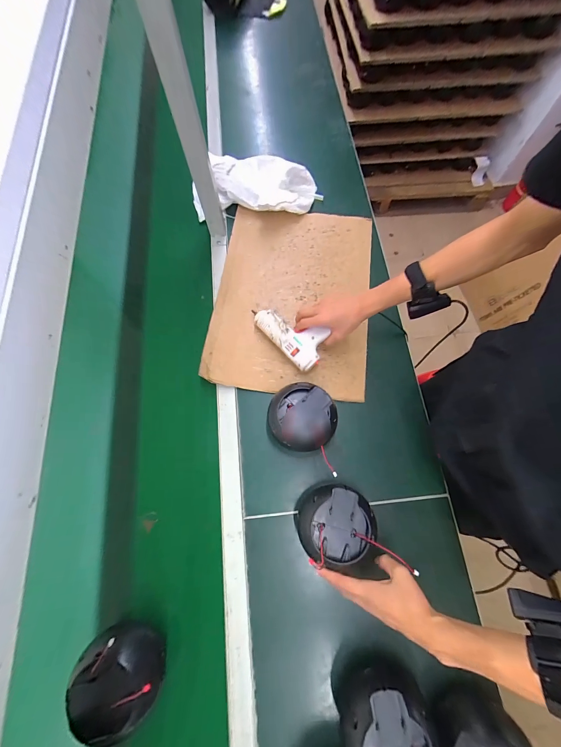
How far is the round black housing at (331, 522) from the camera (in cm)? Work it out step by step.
Endpoints: (335, 483), (335, 571)
Real span ≈ 15.6 cm
Span in the image = 571 - 483 = 88 px
Focal length ≈ 290 px
Depth = focal length * real span / span in the image = 290 * 15.6 / 88 = 51.4 cm
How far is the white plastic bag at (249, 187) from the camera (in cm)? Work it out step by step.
Endpoints: (191, 190), (314, 180)
Real span ≈ 32.4 cm
Span in the image = sqrt((314 - 191)^2 + (190 - 180)^2) = 123 px
Depth = focal length * real span / span in the image = 290 * 32.4 / 123 = 76.4 cm
